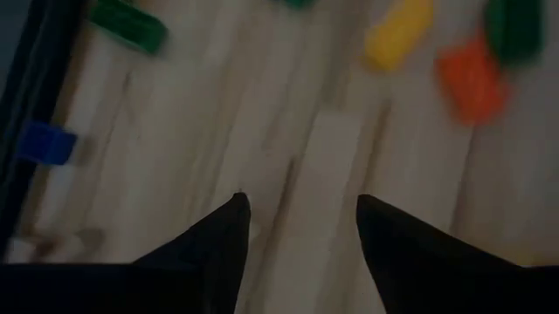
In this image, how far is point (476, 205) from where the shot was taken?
0.789ft

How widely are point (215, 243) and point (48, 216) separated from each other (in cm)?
29.4

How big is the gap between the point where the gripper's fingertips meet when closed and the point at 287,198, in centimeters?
14.5

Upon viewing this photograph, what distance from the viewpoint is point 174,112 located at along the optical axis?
0.877 ft

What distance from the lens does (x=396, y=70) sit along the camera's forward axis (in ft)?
0.83

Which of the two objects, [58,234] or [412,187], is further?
[58,234]

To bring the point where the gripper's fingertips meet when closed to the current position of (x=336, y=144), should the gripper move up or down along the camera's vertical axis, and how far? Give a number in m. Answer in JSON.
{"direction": "up", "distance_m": 0.032}

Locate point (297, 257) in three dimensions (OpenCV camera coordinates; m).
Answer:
(0.014, 0.087, 0.249)

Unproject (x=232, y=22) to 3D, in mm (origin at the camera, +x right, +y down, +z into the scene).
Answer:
(-47, -131, 269)

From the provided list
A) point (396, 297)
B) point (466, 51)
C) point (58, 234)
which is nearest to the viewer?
point (396, 297)

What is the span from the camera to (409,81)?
0.25 m

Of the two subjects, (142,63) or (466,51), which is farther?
(142,63)

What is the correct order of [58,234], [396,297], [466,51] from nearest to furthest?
[396,297]
[466,51]
[58,234]

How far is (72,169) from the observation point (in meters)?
0.27

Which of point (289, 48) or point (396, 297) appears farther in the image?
point (289, 48)

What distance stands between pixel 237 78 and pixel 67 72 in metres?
0.17

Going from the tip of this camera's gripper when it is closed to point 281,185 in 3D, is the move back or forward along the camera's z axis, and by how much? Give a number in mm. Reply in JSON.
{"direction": "forward", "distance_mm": 145}

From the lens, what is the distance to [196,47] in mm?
270

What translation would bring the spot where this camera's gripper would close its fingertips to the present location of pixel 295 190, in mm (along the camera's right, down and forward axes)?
(3, 9, 144)

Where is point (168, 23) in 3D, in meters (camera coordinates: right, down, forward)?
(-0.111, -0.133, 0.274)

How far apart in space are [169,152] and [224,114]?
0.06 meters

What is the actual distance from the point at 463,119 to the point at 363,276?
161 mm

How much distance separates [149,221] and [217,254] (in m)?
0.23

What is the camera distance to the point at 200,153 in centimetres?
26.3

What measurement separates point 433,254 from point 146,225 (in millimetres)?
258

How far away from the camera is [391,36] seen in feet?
0.78

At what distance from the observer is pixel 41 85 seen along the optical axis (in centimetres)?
26.2
